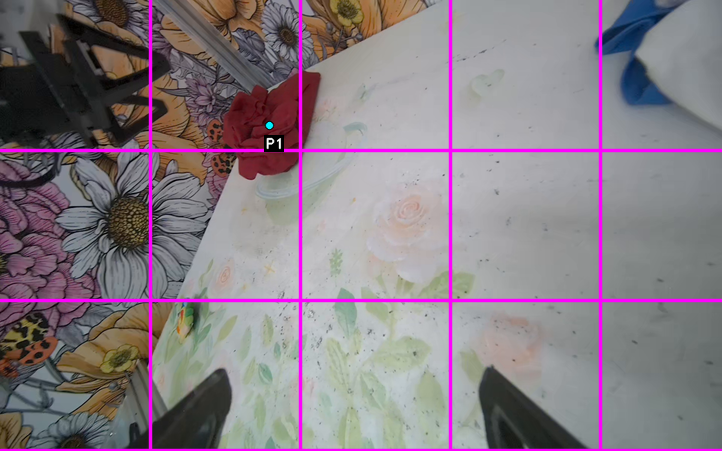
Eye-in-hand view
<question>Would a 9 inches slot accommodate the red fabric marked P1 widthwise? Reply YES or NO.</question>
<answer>YES</answer>
